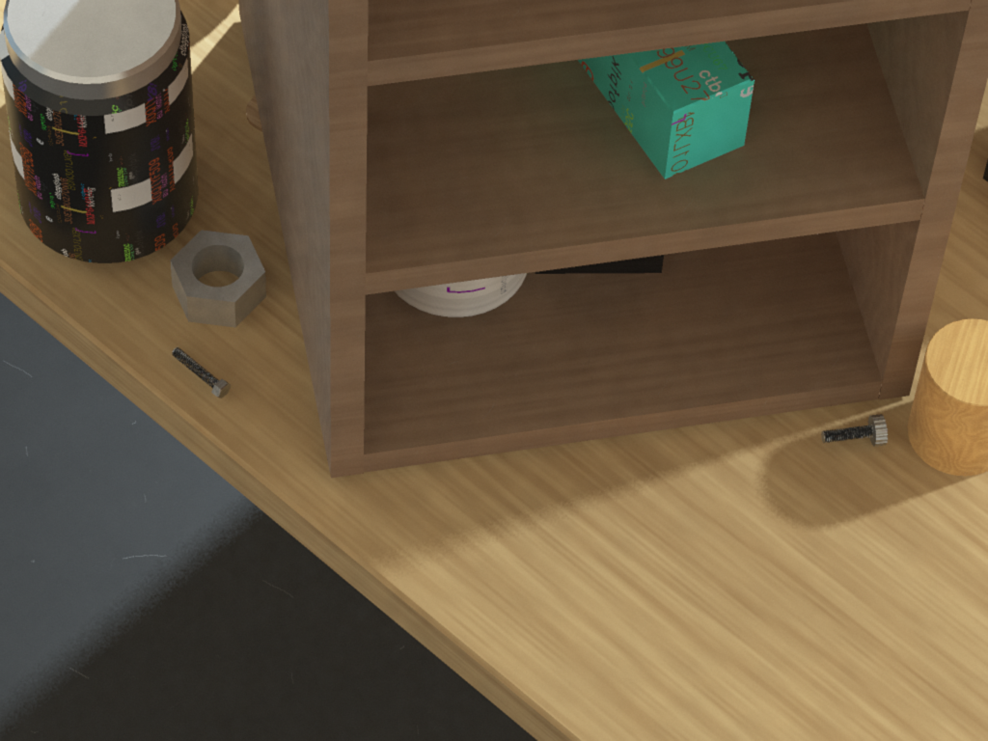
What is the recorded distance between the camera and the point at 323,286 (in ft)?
4.662

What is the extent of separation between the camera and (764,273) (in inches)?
61.78

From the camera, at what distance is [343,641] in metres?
2.260

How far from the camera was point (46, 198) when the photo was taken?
1.543 m

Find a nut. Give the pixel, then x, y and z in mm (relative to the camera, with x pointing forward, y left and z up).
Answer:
(212, 259), at (1571, 131, 52)

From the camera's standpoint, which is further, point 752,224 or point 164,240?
point 164,240

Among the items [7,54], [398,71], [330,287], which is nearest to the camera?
[398,71]

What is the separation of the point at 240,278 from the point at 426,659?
0.744m

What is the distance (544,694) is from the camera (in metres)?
1.458

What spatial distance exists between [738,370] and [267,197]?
244 mm

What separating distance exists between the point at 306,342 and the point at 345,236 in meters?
0.183

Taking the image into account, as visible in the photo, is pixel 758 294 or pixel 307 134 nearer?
pixel 307 134

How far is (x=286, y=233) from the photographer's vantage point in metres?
1.572

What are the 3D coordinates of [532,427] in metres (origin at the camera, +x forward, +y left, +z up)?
(1.515, -0.017, -0.026)

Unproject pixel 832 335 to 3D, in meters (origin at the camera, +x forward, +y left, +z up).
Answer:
(1.551, -0.156, 0.016)

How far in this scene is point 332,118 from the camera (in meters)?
1.303

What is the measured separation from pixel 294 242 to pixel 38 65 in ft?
0.476

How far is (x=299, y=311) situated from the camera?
61.30 inches
